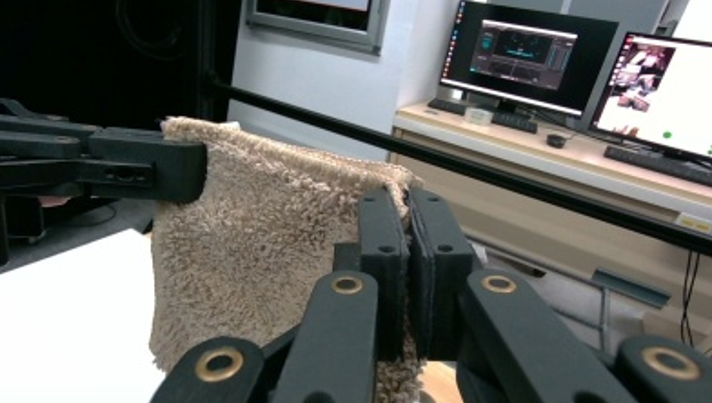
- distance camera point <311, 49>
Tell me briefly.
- The range from the camera to point <311, 49> is 153 centimeters.
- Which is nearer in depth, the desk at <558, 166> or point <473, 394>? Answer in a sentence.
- Between the desk at <558, 166> and point <473, 394>, the one that comes first in depth is point <473, 394>.
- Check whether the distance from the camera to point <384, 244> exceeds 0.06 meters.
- Yes
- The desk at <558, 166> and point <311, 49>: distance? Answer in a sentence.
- Measured point to point, the desk at <558, 166> and point <311, 49> are 99 centimeters apart.
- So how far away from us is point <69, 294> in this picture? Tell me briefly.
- Along the camera's viewing axis, point <69, 294> is 53 centimeters out.
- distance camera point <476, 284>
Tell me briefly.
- The z-distance from the camera to point <476, 284> is 7 centimeters.
